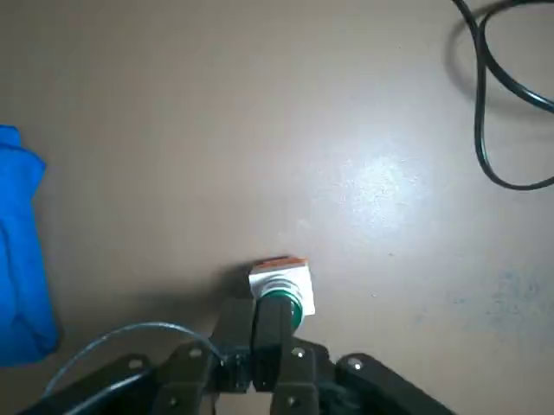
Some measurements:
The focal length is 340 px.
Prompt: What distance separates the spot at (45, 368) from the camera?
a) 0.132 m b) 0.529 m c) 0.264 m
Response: c)

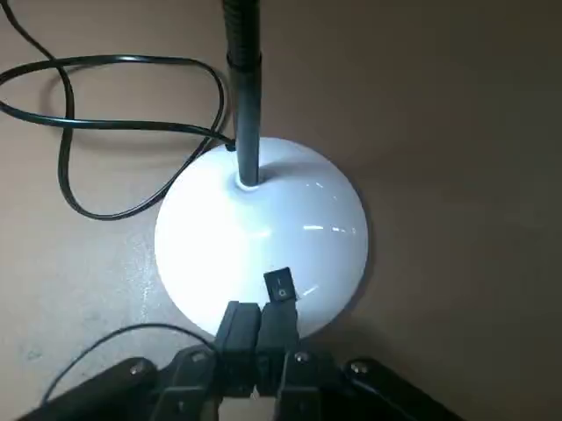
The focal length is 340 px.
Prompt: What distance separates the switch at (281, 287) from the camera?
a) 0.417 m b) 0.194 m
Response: b)

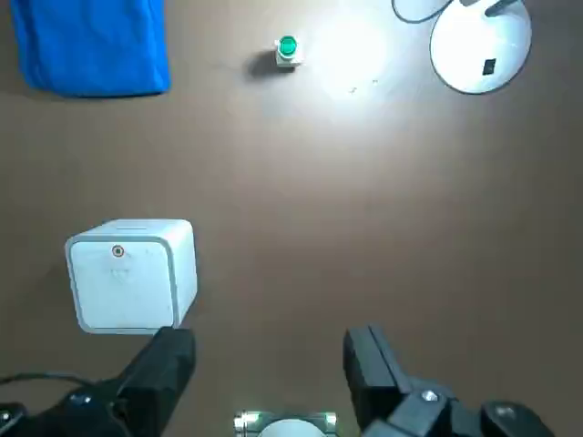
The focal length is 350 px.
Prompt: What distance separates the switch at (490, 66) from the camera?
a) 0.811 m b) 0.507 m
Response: b)

